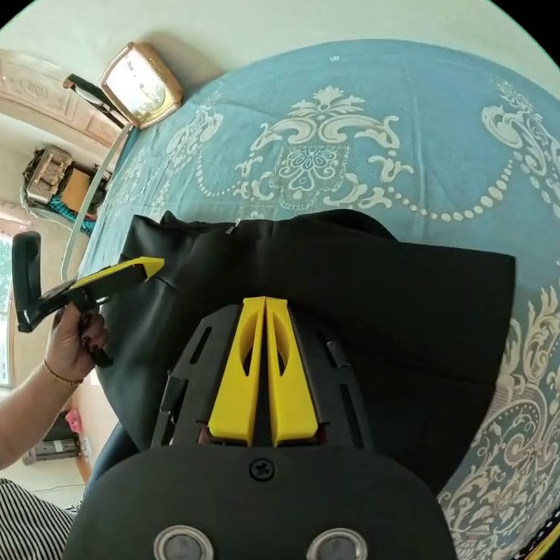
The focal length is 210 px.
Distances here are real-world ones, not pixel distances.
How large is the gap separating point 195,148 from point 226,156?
14.7 centimetres

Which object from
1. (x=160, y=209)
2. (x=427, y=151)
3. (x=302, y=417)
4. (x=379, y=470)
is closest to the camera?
(x=379, y=470)

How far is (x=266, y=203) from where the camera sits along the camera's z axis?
29.1cm

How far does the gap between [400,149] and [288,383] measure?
0.965 feet

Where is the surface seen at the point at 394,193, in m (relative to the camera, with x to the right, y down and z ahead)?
(0.130, -0.100, 0.213)

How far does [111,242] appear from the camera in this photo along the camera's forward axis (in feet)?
1.805

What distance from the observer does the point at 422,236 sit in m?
0.189

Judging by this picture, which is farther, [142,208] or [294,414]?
[142,208]

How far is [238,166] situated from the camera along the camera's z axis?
0.341 m

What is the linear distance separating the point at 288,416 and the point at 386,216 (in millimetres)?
222

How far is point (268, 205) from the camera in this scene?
0.288 m

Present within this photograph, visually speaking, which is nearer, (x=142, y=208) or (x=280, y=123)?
(x=280, y=123)

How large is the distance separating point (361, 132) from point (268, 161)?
14.6 centimetres

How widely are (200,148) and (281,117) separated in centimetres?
21.2

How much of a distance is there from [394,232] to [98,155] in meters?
2.313

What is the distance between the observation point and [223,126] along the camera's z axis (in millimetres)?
404

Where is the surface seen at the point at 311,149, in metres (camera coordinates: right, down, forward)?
(0.048, -0.191, 0.280)

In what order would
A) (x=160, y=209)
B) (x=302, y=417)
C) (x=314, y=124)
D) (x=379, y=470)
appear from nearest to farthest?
(x=379, y=470) → (x=302, y=417) → (x=314, y=124) → (x=160, y=209)

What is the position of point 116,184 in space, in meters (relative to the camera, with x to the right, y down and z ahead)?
(-0.688, -0.435, 0.697)

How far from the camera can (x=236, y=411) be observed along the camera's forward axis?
5.8 cm

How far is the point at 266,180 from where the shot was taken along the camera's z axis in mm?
302

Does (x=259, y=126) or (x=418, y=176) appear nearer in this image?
(x=418, y=176)

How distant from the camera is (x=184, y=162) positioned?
0.441 m
